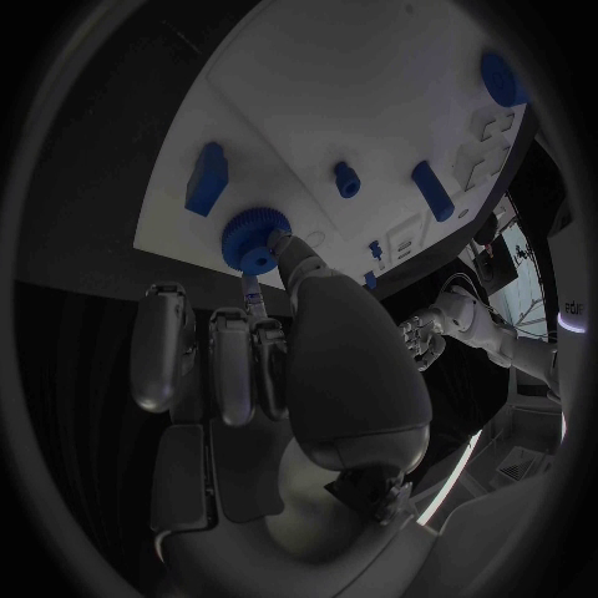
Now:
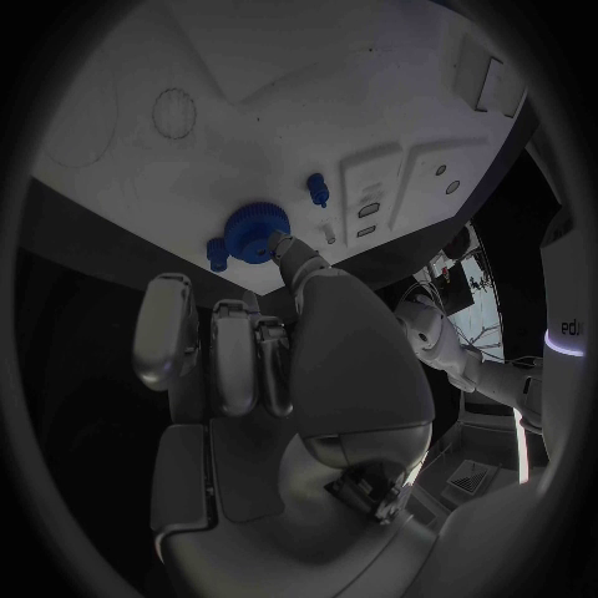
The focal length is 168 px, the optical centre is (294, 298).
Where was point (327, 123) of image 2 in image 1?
[380, 223]
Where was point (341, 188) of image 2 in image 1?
[388, 242]
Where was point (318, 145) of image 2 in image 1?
[376, 231]
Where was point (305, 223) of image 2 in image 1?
[366, 260]
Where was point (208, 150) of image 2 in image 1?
[325, 248]
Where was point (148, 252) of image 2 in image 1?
[274, 293]
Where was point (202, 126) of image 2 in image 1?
[325, 241]
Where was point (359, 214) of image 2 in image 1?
[399, 250]
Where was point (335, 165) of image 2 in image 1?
[384, 234]
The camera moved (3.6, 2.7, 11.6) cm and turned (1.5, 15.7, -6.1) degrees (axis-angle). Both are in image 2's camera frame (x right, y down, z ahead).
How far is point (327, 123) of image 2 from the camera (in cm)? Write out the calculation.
Same point in image 1: (380, 223)
Lens distortion: too large to triangulate
Depth by eye ≈ 7.8 cm
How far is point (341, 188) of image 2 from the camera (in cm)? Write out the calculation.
Same point in image 1: (388, 242)
Lens distortion: too large to triangulate
Depth by eye ≈ 12.6 cm
